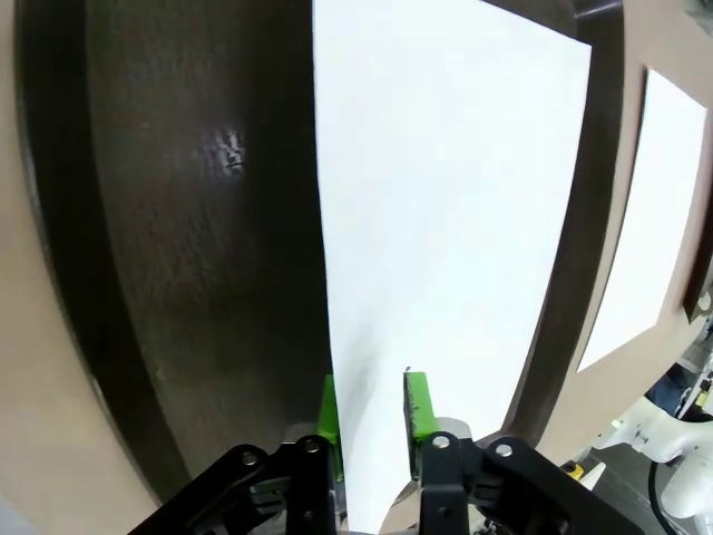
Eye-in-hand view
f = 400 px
Comparing how far the spot at <631, 125> and the spot at <76, 279> are from the camera, the farther is the spot at <631, 125>.
Looking at the spot at <99, 115> and the spot at <286, 200>, the one further back is the spot at <286, 200>.
Weighing the spot at <254, 503> against the spot at <603, 380> for camera distance, the nearer is the spot at <254, 503>.
The spot at <382, 320> lies at roughly 192 mm from the camera.
